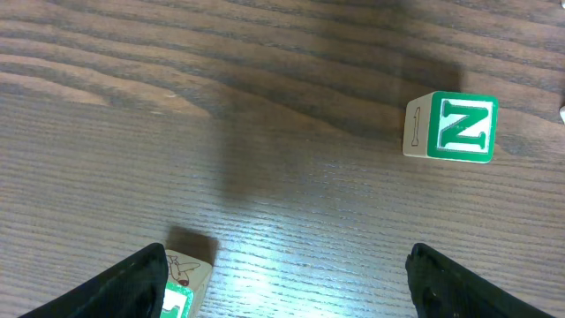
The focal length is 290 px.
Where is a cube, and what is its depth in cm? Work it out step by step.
Position in the image: (450, 122)
Edge pixels: (447, 159), (453, 92)
Span in the image = sqrt((453 - 447)^2 + (159 - 92)^2) = 67 px
Actual span ≈ 2.9 cm
Distance from the camera = focal length * actual span / span in the image = 290 * 2.9 / 67 = 12.6 cm
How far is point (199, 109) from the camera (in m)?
0.16
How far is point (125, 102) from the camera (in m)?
0.16
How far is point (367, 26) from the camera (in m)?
0.15
